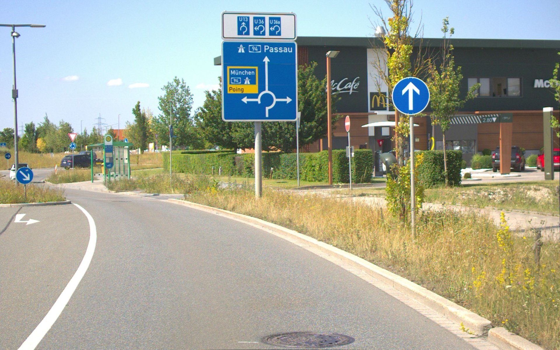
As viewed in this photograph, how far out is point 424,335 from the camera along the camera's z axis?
870 centimetres

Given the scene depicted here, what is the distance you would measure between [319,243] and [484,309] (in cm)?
810

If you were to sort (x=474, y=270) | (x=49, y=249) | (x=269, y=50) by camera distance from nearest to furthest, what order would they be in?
(x=474, y=270), (x=49, y=249), (x=269, y=50)

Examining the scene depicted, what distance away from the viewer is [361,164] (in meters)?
45.6

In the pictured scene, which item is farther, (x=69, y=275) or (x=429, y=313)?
(x=69, y=275)

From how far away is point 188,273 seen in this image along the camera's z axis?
43.8ft

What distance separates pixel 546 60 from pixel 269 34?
48854 millimetres

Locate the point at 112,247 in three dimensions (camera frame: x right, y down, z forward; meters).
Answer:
(-2.88, 1.31, 17.37)

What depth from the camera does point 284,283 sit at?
1220 centimetres

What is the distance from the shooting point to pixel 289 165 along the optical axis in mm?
53302

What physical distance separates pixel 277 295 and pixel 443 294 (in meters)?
1.85

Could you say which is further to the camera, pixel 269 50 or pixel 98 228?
pixel 269 50

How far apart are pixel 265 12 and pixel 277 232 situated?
13.8 metres

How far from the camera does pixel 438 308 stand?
988 cm

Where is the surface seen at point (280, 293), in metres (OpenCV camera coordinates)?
(0.02, 1.37, 11.24)

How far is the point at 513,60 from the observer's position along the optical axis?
248 ft

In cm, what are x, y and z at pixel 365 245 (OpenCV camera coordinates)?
(135, 114, 1552)

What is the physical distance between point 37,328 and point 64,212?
1952 cm

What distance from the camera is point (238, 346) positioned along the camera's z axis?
8.10 metres

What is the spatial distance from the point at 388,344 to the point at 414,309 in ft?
6.22

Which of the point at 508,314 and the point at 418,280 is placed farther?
the point at 418,280

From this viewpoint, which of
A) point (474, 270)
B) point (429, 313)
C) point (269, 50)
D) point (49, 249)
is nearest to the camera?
point (429, 313)

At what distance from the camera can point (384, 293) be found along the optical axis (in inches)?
443
